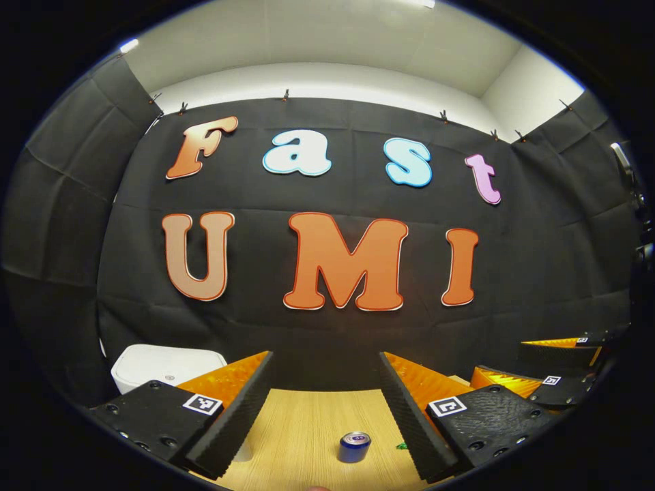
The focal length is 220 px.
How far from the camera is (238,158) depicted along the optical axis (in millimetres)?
324

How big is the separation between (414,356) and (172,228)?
46.9cm

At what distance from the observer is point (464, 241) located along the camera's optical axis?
1.095 feet

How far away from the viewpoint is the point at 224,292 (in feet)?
0.960

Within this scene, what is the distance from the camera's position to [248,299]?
293 millimetres

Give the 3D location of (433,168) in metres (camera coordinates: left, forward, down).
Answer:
(-0.201, 0.356, -0.166)

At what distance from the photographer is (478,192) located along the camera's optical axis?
362 mm

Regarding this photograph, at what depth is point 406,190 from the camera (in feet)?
1.114

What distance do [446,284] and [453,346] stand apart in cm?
13.7

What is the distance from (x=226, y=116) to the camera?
0.336 m

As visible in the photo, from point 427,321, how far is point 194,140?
562 mm

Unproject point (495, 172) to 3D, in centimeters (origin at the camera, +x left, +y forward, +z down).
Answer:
(-40.7, 38.4, -20.4)

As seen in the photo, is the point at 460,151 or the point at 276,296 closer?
the point at 276,296

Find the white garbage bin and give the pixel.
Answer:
(168,365)

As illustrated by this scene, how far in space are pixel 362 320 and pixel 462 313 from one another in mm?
191

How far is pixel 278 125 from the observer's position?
341 mm

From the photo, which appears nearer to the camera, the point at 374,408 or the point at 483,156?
the point at 374,408
